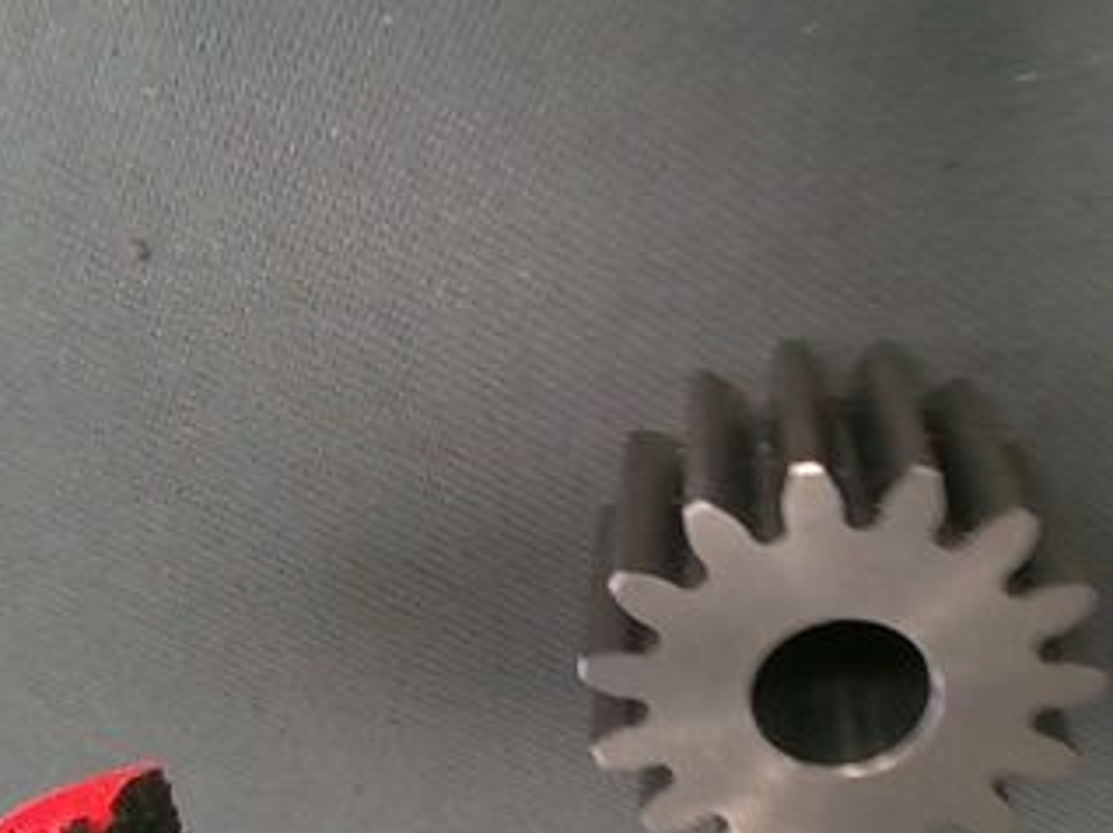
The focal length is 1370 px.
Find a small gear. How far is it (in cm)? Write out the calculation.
Position in the image: (827, 670)
Edges: (586, 650), (1057, 583)
Span in the image = sqrt((1057 - 586)^2 + (650 - 583)^2) = 476 px
Physical span ≈ 3.8 cm
Depth = focal length * physical span / span in the image = 1370 * 3.8 / 476 = 10.9 cm
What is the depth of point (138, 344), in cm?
12.3
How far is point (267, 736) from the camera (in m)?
0.146
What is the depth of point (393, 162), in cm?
11.6
